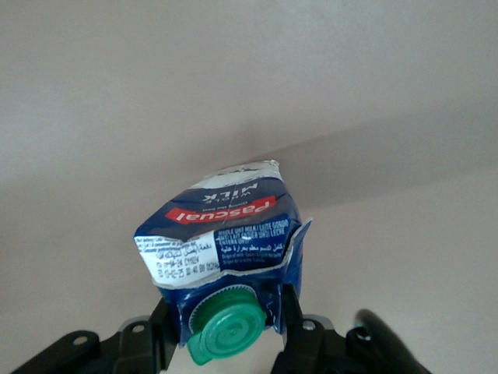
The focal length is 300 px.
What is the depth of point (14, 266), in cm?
45.0
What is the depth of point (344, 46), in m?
0.301
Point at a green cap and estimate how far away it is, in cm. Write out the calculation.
Position in the image: (227, 322)
Edge pixels: (187, 345), (258, 305)
Apparent size = √((258 - 187)² + (345 - 305)²) = 81 px
Actual size ≈ 3.4 cm
Distance from the camera = focal length · actual size / apparent size = 300 · 3.4 / 81 = 12.6 cm
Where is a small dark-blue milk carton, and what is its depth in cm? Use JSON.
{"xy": [220, 248], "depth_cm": 12.3}
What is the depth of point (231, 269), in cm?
12.6
